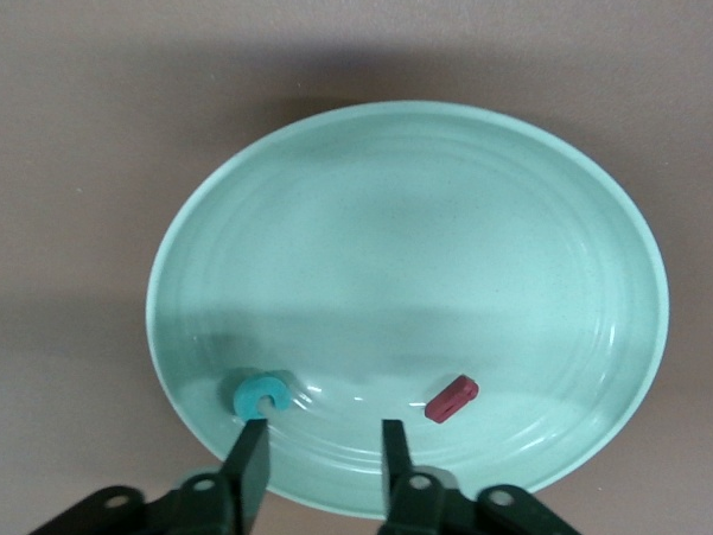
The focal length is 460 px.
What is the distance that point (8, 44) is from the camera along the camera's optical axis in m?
0.154

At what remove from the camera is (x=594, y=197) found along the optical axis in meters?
0.152

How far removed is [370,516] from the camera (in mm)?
223

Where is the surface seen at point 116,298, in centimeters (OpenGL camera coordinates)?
(-10.6, -1.4, -20.1)

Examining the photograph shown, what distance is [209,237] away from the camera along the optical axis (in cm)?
17.0

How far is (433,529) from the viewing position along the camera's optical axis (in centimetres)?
9.1

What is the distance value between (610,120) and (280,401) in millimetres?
174

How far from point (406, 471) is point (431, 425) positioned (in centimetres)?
10.6

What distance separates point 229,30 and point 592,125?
5.02 inches

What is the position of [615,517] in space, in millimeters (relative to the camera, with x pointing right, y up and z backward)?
(149, -144, -262)

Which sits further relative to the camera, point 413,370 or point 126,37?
point 413,370

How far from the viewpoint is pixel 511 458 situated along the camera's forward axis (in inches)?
8.55

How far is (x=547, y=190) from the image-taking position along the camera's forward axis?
0.161m

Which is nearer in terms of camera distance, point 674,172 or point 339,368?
point 674,172

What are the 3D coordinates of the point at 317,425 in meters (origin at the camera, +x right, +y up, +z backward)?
(-0.019, -0.077, -0.225)

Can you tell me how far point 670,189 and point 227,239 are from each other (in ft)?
0.548

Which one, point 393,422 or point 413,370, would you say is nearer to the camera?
point 393,422

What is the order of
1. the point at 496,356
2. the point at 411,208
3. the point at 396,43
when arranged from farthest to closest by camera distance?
the point at 496,356 > the point at 411,208 > the point at 396,43

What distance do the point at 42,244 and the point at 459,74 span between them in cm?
17.9

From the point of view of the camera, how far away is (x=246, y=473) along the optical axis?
128 mm

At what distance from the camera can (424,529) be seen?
0.297ft

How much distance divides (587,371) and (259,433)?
138 millimetres

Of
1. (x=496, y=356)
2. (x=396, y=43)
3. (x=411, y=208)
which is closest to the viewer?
(x=396, y=43)
